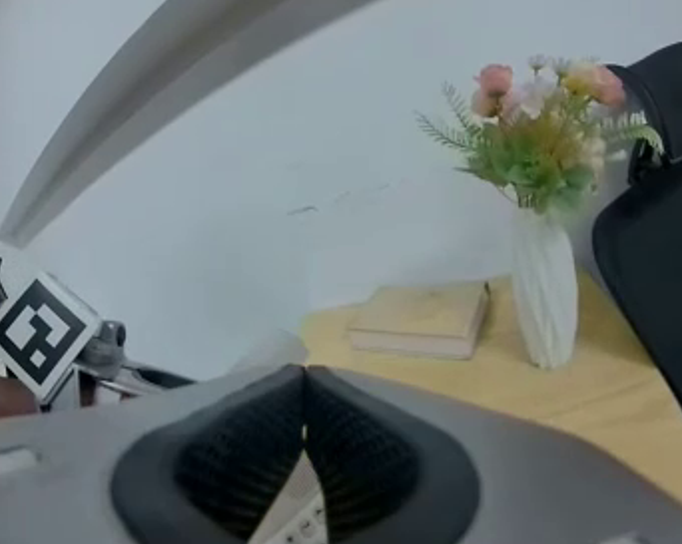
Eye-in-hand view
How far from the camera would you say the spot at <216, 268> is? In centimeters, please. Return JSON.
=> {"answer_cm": 83.8}
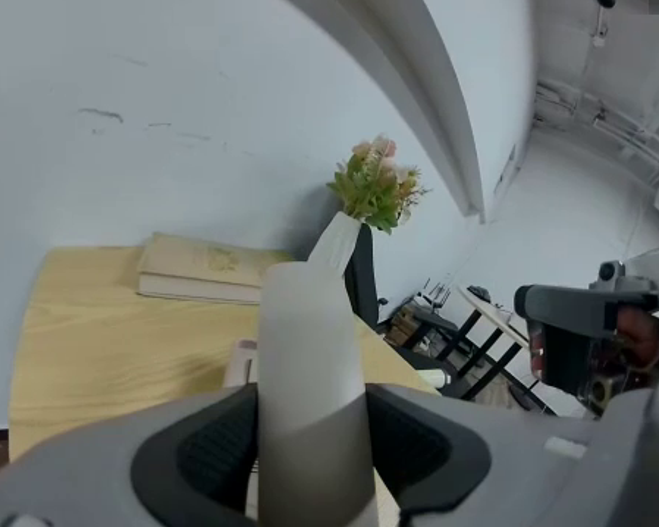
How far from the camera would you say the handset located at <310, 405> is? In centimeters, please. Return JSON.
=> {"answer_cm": 9.1}
